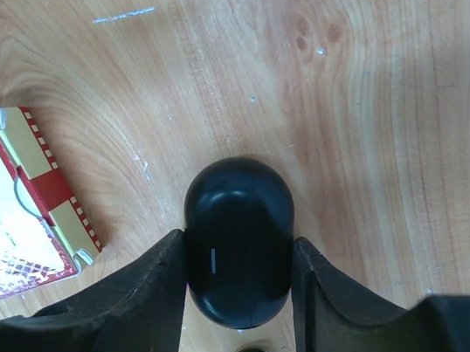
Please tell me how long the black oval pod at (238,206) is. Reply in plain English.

That's around 6.4cm.

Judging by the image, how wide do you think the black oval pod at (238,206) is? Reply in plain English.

It measures about 3.8cm.

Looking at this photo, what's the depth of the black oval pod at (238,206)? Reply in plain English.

Around 12.6cm.

